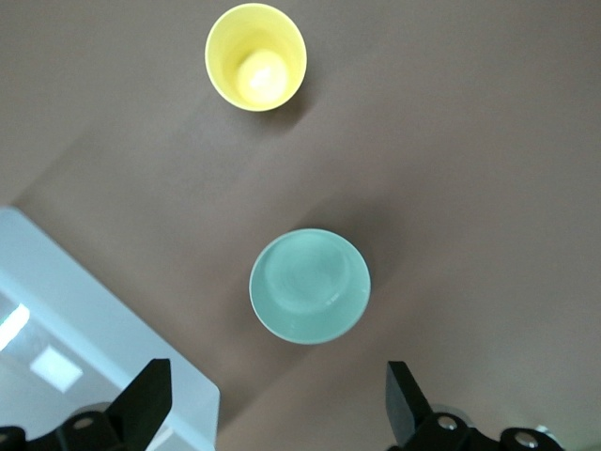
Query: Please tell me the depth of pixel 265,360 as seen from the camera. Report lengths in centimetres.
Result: 42.0 centimetres or so.
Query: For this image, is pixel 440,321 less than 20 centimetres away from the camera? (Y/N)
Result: N
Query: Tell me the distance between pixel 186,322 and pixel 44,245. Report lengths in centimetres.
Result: The distance is about 15.7 centimetres.
